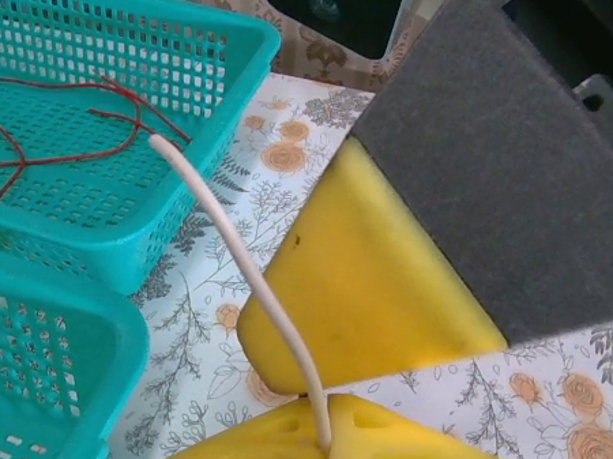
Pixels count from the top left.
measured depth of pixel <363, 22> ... 13.2 cm.
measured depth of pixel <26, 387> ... 29.4 cm.
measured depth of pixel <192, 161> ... 31.0 cm.
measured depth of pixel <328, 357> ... 7.7 cm.
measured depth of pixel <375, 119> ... 7.2 cm.
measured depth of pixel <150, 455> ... 29.9 cm.
